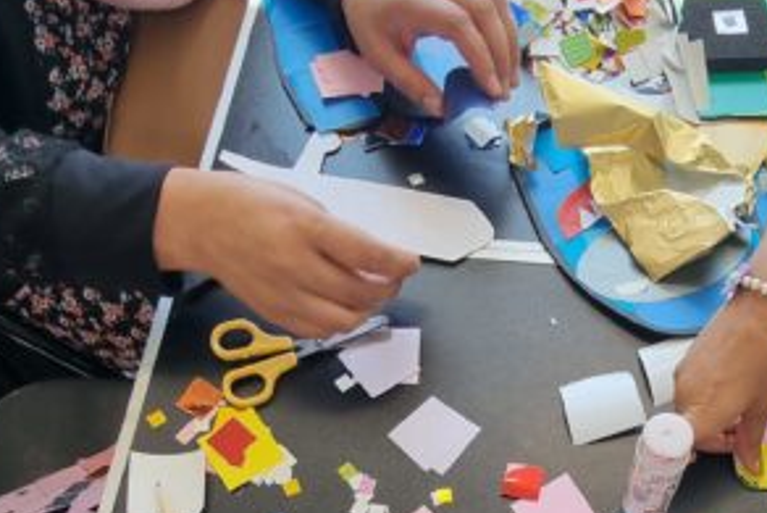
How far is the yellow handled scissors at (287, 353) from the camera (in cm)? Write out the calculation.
Edge pixels: (212, 330), (387, 326)
Real span parallel to the image plane ≈ 13.6 cm
Span in the image = √((387 − 212)² + (330 − 326)²) = 175 px
Focal length ≈ 980 px
Distance from the camera = focal length × real span / span in the image = 980 × 13.6 / 175 = 76.2 cm
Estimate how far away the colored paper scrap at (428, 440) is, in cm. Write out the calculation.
Edge pixels: (407, 415), (459, 458)
Real span parallel to the image plane ≈ 5.0 cm
Span in the image = √((459 − 407)² + (458 − 415)²) = 67 px
Distance from the camera = focal length × real span / span in the image = 980 × 5.0 / 67 = 73.1 cm
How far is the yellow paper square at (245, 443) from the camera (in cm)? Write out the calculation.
Edge pixels: (218, 408), (270, 479)
Real span parallel to the image plane ≈ 6.4 cm
Span in the image = √((270 − 218)² + (479 − 408)²) = 88 px
Distance from the camera = focal length × real span / span in the image = 980 × 6.4 / 88 = 71.3 cm
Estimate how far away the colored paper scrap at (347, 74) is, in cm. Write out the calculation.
Edge pixels: (314, 80), (382, 76)
Real span parallel to the image plane ≈ 6.4 cm
Span in the image = √((382 − 314)² + (80 − 76)²) = 68 px
Distance from the camera = focal length × real span / span in the image = 980 × 6.4 / 68 = 92.2 cm
